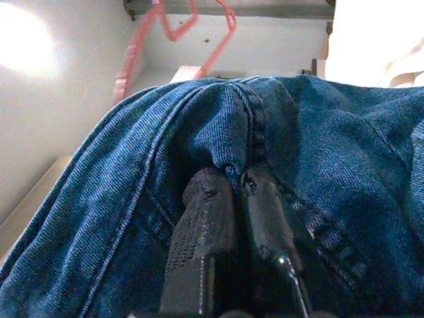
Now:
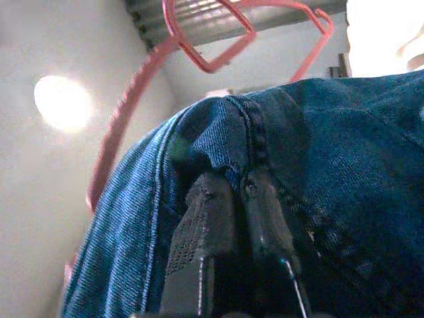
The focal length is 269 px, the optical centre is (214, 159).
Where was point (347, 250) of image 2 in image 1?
moved
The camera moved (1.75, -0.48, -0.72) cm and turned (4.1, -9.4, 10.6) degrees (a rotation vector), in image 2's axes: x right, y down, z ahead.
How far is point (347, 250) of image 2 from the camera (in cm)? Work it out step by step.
Match in image 1: it moved, so can't triangulate
Estimated depth ≈ 8.3 cm
